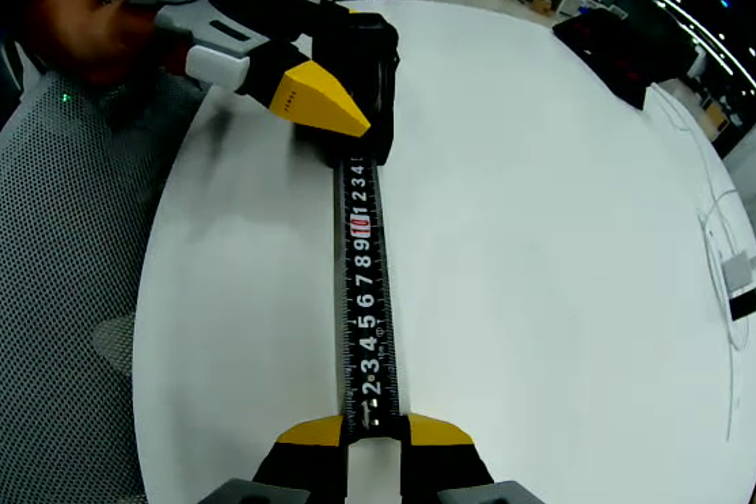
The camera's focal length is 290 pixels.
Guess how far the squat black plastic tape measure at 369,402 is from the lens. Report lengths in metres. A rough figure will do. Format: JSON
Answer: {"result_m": 0.11}
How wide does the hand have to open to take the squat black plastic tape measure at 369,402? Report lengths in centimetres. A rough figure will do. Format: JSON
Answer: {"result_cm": 2}
